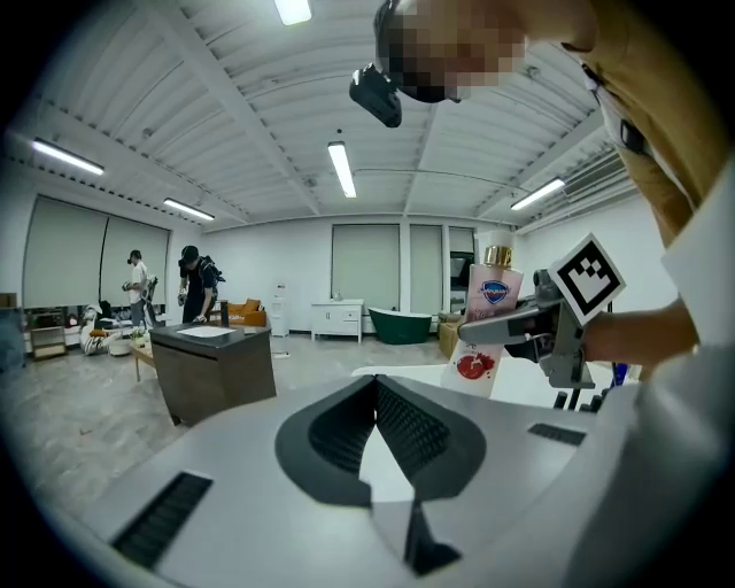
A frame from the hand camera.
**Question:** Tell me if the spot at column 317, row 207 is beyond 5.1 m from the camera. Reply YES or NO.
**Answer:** NO

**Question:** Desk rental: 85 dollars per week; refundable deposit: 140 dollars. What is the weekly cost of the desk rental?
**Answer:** 85 dollars

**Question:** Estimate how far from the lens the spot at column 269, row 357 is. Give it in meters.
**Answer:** Approx. 1.10 m

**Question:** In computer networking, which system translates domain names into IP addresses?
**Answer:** The Domain Name System (DNS)

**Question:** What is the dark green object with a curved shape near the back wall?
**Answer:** A bathtub

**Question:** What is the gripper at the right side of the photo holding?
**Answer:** A pink bottle with a gold cap

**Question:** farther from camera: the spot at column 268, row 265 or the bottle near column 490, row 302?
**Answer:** The spot at column 268, row 265

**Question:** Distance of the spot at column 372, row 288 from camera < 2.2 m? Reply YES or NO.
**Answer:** NO

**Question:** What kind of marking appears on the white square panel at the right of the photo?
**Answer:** A black-and-white blocky marker pattern

